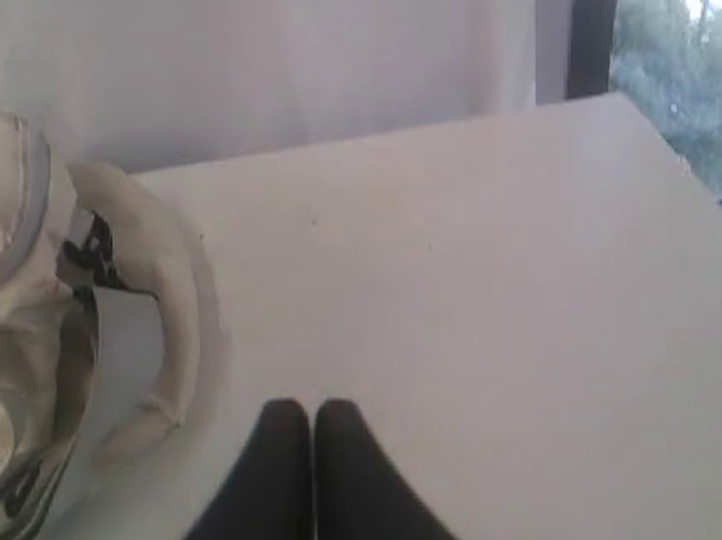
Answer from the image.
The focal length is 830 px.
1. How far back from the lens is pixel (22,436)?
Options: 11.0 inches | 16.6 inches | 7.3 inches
16.6 inches
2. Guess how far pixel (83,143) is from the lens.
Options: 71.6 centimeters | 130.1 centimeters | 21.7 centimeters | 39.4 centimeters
71.6 centimeters
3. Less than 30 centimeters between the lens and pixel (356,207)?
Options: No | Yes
No
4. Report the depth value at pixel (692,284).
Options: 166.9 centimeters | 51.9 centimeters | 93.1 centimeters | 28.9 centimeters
51.9 centimeters
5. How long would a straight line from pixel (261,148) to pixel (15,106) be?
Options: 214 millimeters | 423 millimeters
214 millimeters
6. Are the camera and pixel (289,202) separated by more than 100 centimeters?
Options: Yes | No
No
